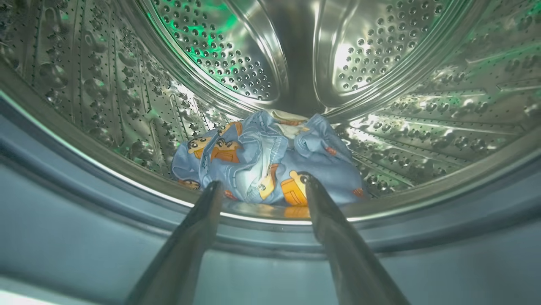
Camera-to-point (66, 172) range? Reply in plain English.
13.7 centimetres, roughly.
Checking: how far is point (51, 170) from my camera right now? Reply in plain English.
Estimated at 13.2 centimetres.
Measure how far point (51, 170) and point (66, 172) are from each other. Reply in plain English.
Around 0.8 centimetres, point to point.
